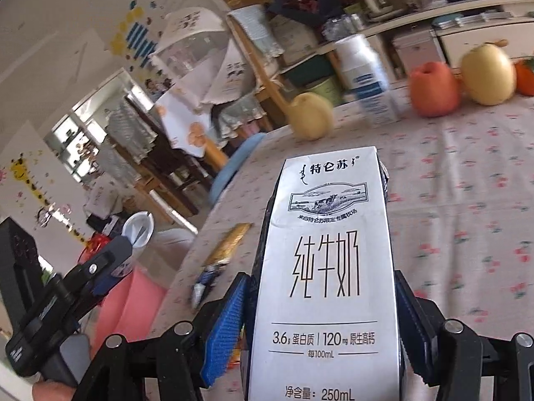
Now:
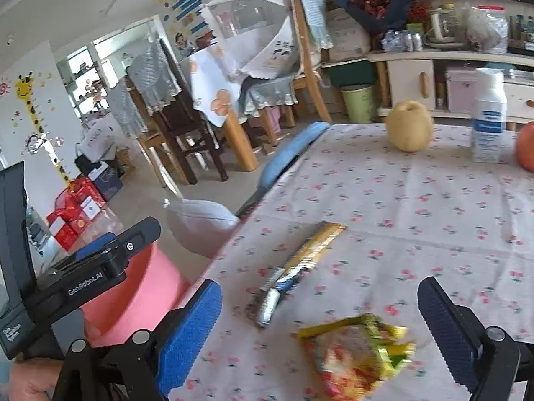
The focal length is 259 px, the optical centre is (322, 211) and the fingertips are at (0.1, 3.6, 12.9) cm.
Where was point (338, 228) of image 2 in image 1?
[245, 226]
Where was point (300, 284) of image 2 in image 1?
[220, 276]
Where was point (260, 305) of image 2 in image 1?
[192, 297]
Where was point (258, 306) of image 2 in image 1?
[191, 299]
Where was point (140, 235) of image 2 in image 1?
[106, 255]
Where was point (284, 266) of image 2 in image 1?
[205, 265]
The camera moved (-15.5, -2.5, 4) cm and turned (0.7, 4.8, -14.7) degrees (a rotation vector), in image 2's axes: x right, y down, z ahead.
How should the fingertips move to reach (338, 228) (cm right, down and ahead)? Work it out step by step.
Match in image 1: (245, 226)
Lens distortion: small
Without the rotation = (245, 226) rotated by (-0.7, -4.8, 14.7) degrees = (219, 206)
Parallax in x = 219 - 338 = -119 px
Pixels from centre = 219 - 322 = -103 px
Depth = (focal length * move right - pixels from centre * move ahead) / parallax = (259 * (-15.5) - (-103) * 4) / (-119) = (-4014.5 - (-412)) / (-119) = -3602.5 / (-119) = 30.3 cm
Right of the camera = (x - centre x) * depth / focal length = (338 - 322) * 30.3 / 259 = 1.9 cm
Down from the camera = (y - centre y) * depth / focal length = (228 - 211) * 30.3 / 259 = 2.0 cm
From the fingertips = (right, down, depth) - fingertips = (1.9, 2.0, 30.3) - (0.1, 3.6, 12.9) = (1.8, -1.6, 17.4) cm
Would the fingertips close on that exact spot? no
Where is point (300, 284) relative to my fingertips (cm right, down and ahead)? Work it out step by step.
Match in image 1: (220, 276)
Lens distortion: too large to triangulate
Depth by eye: about 26.0 cm
Right of the camera: about -2.3 cm
Down from the camera: about 7.5 cm
From the fingertips = (right, down, depth) - fingertips = (-2.3, 7.5, 26.0) - (0.1, 3.6, 12.9) = (-2.4, 3.9, 13.1) cm
Would the fingertips close on that exact spot? no
